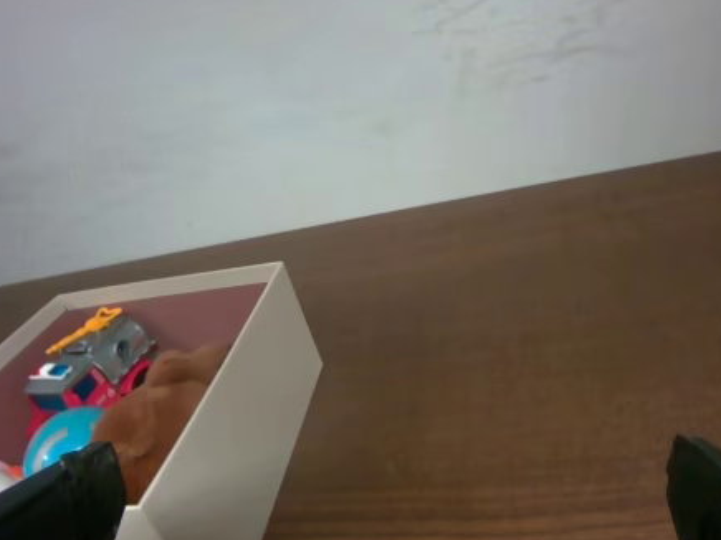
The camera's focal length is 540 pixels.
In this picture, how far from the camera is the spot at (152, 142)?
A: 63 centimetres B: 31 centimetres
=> A
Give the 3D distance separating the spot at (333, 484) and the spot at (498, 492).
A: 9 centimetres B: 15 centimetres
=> A
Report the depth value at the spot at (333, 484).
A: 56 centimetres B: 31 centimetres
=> B
